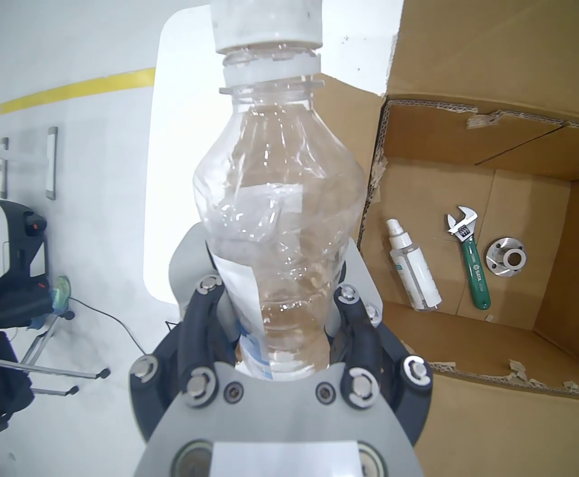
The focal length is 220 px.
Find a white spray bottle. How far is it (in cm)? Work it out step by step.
Pixel: (414, 267)
Edges: (391, 219), (430, 309)
Apparent span = √((430 − 391)² + (309 − 219)²) = 98 px
Actual span ≈ 13.6 cm
Distance from the camera = focal length × actual span ÷ apparent span = 220 × 13.6 ÷ 98 = 30.5 cm
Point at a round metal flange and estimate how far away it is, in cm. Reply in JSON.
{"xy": [507, 256], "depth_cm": 27.0}
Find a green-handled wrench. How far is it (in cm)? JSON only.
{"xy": [471, 262], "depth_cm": 29.2}
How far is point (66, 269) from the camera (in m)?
1.360
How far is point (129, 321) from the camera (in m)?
1.250
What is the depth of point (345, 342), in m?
0.079
